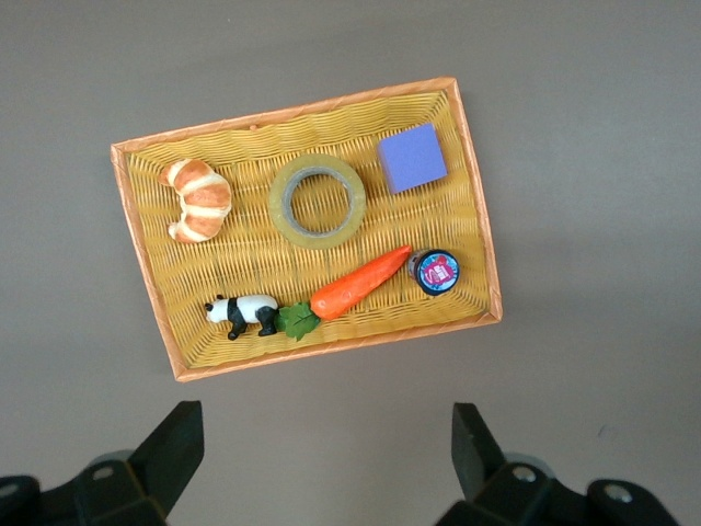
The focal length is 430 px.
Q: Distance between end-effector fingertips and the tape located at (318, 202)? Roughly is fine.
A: 40 cm
